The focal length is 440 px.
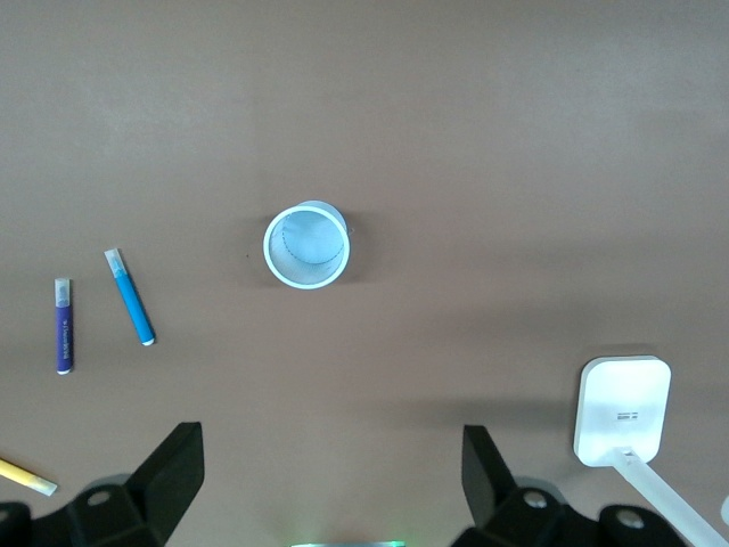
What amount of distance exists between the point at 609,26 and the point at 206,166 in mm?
502

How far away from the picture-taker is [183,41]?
500 mm

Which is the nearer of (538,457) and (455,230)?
(455,230)

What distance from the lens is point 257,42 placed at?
0.502m

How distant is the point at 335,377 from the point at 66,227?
0.394 meters

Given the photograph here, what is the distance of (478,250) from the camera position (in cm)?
56.8

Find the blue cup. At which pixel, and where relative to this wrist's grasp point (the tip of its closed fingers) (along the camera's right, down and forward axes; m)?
[306, 246], offset (-0.065, -0.096, 0.394)

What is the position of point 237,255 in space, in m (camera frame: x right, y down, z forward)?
(-0.166, -0.025, 0.563)

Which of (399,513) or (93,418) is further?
(399,513)

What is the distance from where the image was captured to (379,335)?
594 millimetres

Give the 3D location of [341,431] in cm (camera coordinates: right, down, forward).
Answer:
(-3.7, 22.3, 62.9)

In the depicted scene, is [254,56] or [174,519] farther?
[254,56]

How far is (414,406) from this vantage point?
62.2 cm

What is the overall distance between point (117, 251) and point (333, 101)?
0.330m

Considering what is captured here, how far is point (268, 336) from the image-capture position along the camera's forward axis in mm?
591

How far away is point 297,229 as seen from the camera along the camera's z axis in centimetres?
55.2

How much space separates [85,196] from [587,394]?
2.316 ft

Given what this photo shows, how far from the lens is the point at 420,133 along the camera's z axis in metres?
0.531
